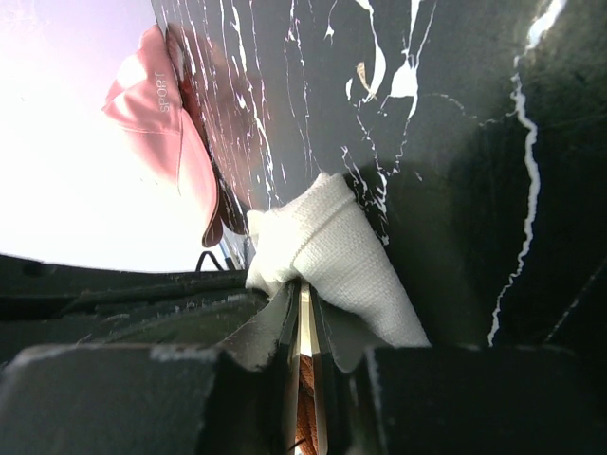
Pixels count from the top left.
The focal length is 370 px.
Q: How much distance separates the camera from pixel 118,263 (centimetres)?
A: 80.2 cm
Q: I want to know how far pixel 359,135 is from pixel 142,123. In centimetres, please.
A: 39.8 cm
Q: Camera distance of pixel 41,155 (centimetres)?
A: 60.7 cm
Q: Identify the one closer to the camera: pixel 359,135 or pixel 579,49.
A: pixel 579,49
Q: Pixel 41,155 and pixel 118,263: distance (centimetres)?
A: 27.8 cm
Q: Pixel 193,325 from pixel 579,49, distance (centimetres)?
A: 13.0 cm
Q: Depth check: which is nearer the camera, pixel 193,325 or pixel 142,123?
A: pixel 193,325
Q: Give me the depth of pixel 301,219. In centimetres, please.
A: 11.6 cm
